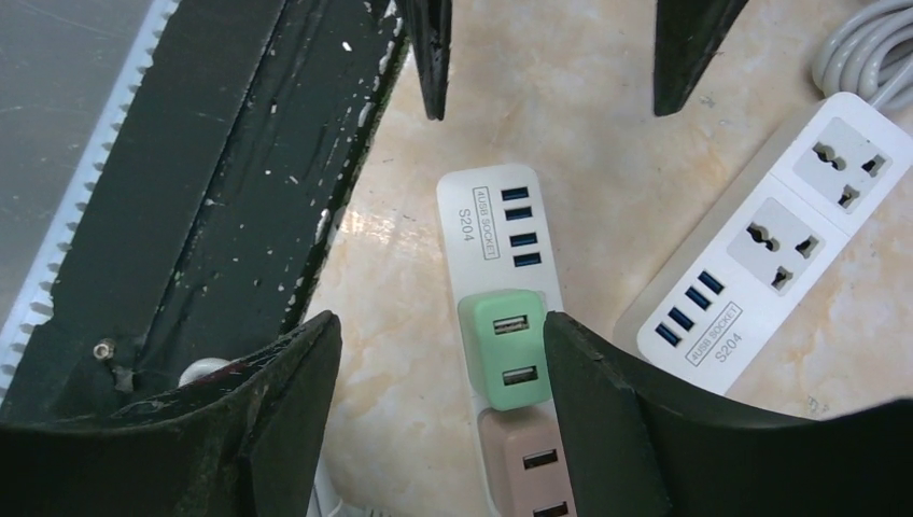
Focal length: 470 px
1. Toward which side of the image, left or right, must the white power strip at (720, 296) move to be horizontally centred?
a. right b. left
b.
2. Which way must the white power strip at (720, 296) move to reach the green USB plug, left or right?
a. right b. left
b.
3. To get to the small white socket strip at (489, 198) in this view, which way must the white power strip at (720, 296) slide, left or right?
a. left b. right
a.
